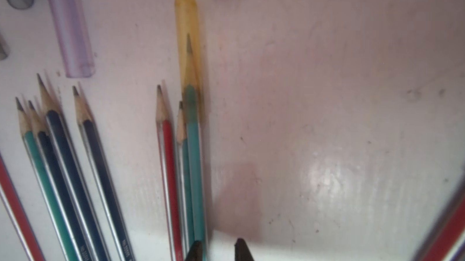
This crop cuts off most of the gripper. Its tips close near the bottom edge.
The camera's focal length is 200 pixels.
**Question:** Before grasping the yellow cover at pixel [187, 19], should you move the gripper right?
[1] No [2] Yes
**Answer:** 1

**Question:** Left or right of the gripper: the green pencil at pixel [195, 177]?
[1] left [2] right
**Answer:** 1

**Question:** How far back from the lens is the yellow cover at pixel [187, 19]?
[1] 12.4 cm [2] 8.4 cm [3] 18.3 cm [4] 27.0 cm
**Answer:** 2

**Question:** How far is it, along the gripper's heading, from the fingertips to the green pencil at pixel [195, 177]?
[1] 1.9 cm [2] 3.8 cm
**Answer:** 1

**Question:** In the gripper's own coordinates, how far up or down is the green pencil at pixel [195, 177] from its approach axis?
[1] down: 2.7 cm [2] up: 2.7 cm
**Answer:** 2

